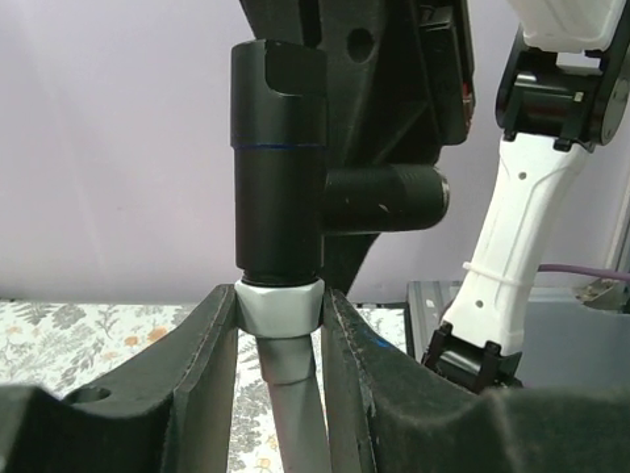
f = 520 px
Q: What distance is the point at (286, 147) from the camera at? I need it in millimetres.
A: 126
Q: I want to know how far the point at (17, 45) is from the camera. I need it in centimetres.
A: 66.8
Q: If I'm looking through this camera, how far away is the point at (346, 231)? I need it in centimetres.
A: 14.5
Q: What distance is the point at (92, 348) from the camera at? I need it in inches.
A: 28.8
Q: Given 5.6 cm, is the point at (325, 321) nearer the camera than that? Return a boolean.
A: false
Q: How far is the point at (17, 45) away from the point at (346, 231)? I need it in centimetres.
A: 71.3
